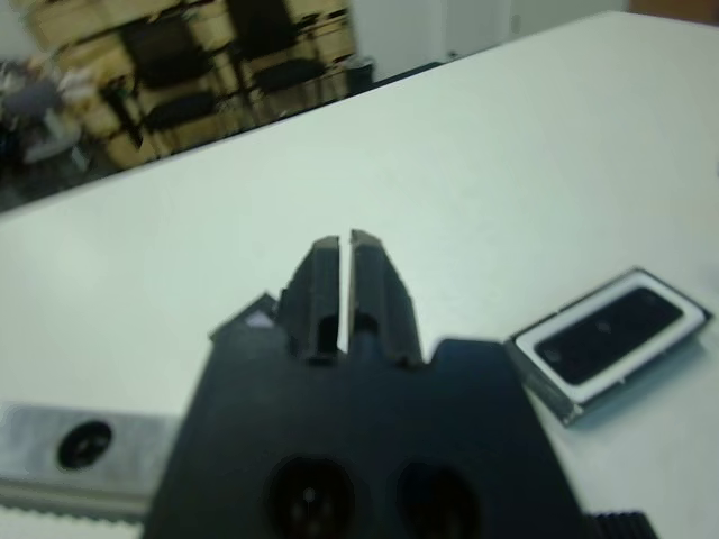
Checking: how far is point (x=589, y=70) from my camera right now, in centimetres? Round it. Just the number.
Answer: 49
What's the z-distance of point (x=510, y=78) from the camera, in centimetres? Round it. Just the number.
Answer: 52
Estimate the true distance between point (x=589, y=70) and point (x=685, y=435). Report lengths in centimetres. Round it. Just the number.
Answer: 54
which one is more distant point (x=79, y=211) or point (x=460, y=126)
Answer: point (x=79, y=211)
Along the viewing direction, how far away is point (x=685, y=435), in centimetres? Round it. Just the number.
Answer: 17
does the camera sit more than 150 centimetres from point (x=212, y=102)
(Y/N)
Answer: Y
